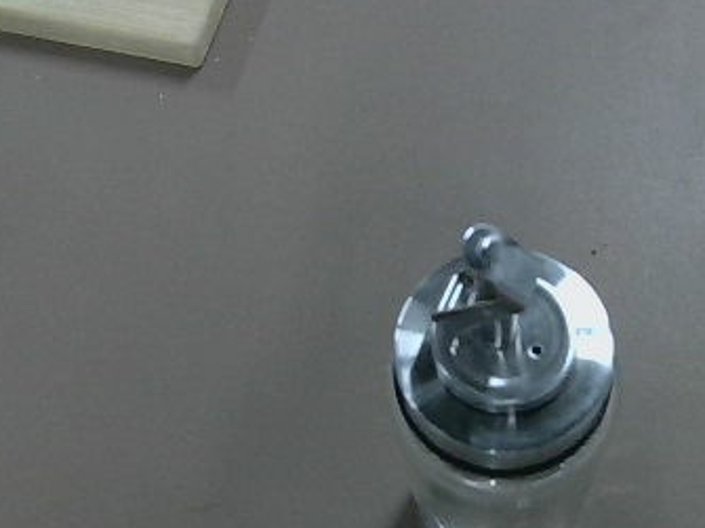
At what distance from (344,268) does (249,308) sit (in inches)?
1.68

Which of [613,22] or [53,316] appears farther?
[613,22]

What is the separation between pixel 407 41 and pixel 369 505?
0.710ft

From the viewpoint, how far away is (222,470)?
38.4cm

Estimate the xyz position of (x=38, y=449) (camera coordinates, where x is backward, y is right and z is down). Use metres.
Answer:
(-0.396, -0.123, 0.074)

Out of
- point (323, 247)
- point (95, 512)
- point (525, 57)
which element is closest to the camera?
point (95, 512)

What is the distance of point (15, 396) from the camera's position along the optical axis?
0.407 meters

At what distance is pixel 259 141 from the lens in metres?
0.444

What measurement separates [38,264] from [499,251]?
295 mm

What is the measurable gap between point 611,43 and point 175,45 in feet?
0.655

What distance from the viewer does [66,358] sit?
1.349ft

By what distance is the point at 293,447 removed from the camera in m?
0.384

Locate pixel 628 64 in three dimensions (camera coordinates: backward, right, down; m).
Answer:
(-0.440, 0.126, -0.092)

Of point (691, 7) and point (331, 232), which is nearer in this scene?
point (331, 232)

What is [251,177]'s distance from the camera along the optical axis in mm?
437

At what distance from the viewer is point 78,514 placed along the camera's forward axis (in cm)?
38.3

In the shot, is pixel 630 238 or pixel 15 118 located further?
pixel 15 118

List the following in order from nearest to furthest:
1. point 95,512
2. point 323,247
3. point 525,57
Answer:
point 95,512, point 323,247, point 525,57

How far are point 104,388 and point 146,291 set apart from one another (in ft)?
0.145

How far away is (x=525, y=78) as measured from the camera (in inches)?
17.41

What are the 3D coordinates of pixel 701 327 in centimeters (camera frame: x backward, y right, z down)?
(-38.4, 14.2, 2.6)

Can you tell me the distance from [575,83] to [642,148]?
0.045 m

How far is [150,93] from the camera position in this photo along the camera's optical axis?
1.512 ft
